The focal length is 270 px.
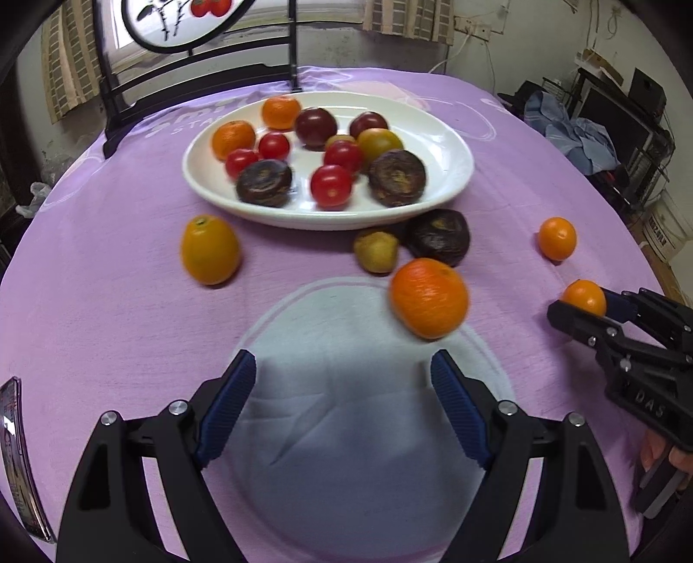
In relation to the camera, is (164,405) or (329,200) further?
(329,200)

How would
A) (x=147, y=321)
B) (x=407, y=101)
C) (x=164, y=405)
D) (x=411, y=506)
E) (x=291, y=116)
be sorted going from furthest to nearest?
1. (x=407, y=101)
2. (x=291, y=116)
3. (x=147, y=321)
4. (x=164, y=405)
5. (x=411, y=506)

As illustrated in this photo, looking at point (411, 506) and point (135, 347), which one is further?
point (135, 347)

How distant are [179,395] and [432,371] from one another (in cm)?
13.1

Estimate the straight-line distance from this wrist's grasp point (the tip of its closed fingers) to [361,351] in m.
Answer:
0.01

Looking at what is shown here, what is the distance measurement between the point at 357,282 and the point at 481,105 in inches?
18.34

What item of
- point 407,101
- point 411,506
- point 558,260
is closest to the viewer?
point 411,506

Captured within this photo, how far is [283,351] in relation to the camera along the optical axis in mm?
133

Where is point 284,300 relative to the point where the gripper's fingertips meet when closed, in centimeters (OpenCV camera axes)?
(-3.3, -2.6, 1.9)

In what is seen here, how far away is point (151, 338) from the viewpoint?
0.13m

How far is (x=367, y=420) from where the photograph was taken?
0.12 metres

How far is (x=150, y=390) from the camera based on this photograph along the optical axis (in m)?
0.11

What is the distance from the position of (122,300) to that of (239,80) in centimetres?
39.8

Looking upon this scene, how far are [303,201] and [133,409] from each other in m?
0.18

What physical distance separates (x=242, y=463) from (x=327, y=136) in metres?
0.25

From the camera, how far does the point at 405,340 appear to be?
0.14m

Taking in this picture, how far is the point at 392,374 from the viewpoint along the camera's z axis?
12.8cm

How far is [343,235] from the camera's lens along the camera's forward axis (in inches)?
6.96

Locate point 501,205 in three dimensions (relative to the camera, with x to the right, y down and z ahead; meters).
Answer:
(0.150, -0.076, 0.211)

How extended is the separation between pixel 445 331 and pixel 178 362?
14.4 centimetres

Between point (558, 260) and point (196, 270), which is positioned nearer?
point (196, 270)

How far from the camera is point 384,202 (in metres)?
0.18

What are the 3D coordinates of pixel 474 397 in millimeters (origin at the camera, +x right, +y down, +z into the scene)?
(46, 39, 78)

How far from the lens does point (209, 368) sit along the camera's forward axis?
0.410 ft

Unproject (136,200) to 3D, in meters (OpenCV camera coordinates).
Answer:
(-0.206, -0.085, 0.198)

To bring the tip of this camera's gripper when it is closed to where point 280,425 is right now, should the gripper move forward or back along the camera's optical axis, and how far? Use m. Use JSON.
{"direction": "back", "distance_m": 0.018}

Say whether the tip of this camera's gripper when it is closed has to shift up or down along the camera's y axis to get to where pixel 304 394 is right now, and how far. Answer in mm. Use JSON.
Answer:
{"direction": "down", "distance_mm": 19}
